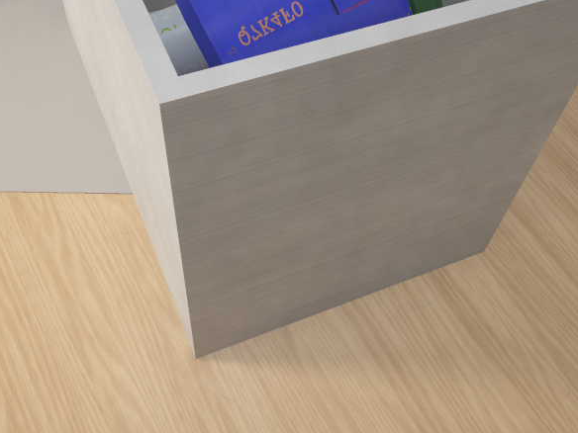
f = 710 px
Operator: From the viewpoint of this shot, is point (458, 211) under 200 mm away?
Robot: no
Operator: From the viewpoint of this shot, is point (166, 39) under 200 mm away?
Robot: no
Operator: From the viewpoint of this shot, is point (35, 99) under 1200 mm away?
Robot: yes
